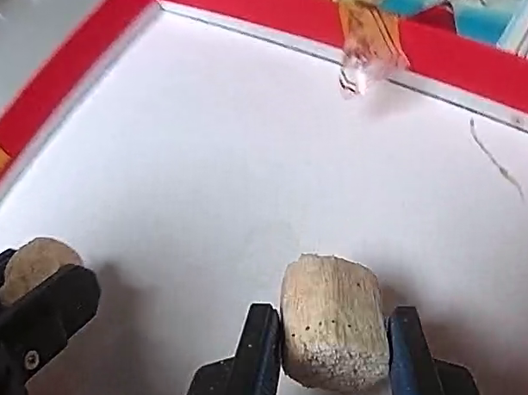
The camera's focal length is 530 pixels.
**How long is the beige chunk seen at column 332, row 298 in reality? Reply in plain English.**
Around 0.031 m long.

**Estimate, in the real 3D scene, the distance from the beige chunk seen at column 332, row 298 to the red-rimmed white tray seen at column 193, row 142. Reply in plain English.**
They're about 0.109 m apart.

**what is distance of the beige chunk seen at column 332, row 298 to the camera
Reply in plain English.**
Depth: 0.114 m.

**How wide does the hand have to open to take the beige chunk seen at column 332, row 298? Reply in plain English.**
Somewhere near 0.022 m.

